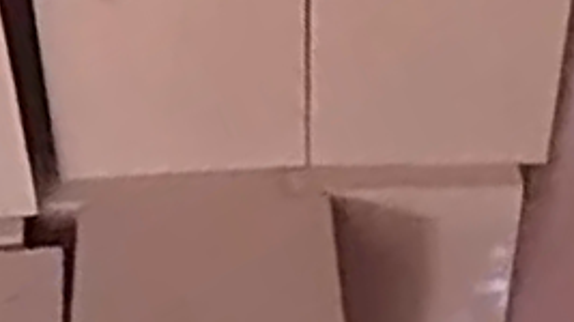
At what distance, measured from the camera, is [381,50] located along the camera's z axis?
0.616m

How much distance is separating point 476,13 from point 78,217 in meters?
0.192

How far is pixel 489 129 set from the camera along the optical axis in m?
0.643

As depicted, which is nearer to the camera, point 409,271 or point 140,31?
point 140,31

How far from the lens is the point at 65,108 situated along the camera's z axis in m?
0.617

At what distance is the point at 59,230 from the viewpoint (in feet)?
2.058

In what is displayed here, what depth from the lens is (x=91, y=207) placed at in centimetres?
63.2

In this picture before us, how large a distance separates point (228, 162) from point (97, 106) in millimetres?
63

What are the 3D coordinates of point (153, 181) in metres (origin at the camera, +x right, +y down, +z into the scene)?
(-0.058, 0.009, 0.634)

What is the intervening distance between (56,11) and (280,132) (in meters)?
0.112

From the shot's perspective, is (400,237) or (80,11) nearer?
(80,11)

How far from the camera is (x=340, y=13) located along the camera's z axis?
0.602 m

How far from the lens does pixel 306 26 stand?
23.81 inches

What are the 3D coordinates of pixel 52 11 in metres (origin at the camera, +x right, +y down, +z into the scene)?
(-0.094, -0.060, 0.587)

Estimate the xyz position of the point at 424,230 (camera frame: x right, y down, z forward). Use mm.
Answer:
(63, 32, 656)

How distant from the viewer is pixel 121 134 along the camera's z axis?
0.622m

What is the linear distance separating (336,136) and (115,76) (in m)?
0.102

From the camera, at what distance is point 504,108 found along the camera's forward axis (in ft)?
2.090

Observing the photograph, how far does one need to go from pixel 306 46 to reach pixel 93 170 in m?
0.107

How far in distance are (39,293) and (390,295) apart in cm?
16.3
